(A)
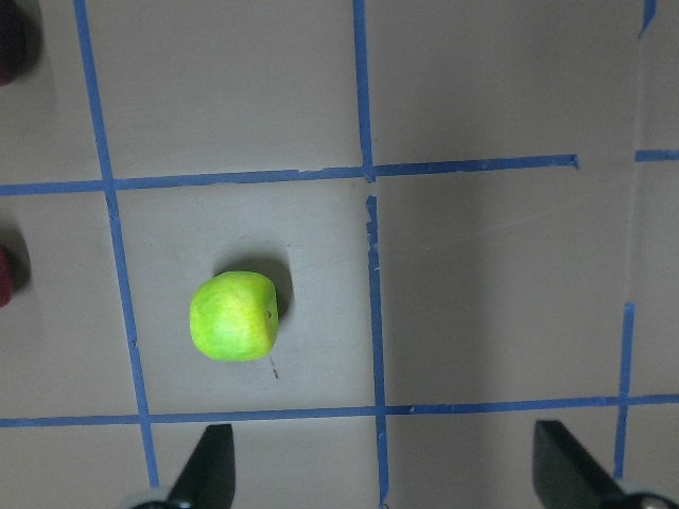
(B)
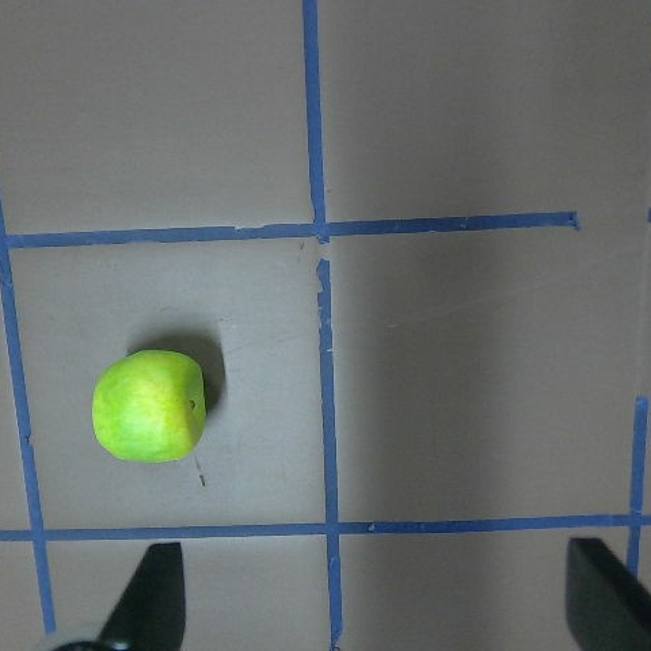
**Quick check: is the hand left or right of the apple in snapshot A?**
right

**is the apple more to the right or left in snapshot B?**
left

